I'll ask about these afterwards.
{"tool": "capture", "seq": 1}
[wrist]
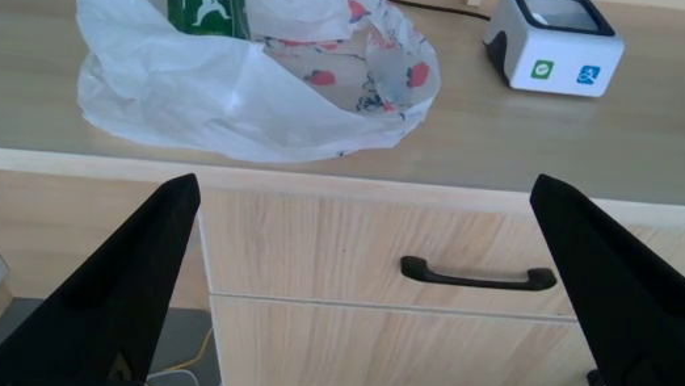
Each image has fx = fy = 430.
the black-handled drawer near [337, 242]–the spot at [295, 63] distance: 6.9 in
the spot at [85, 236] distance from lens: 39.2 in
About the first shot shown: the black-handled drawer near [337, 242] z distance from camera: 13.0 in
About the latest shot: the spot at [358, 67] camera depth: 16.2 in
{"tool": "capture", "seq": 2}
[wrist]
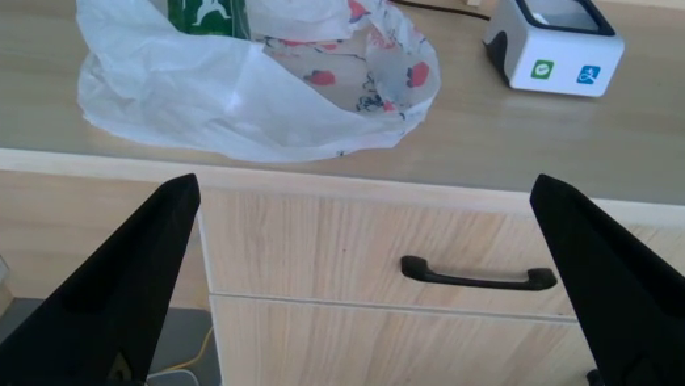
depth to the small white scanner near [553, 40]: 15.1 in
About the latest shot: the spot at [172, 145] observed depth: 11.0 in
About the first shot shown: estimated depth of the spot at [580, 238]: 4.1 in
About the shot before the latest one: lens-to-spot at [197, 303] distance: 45.7 in
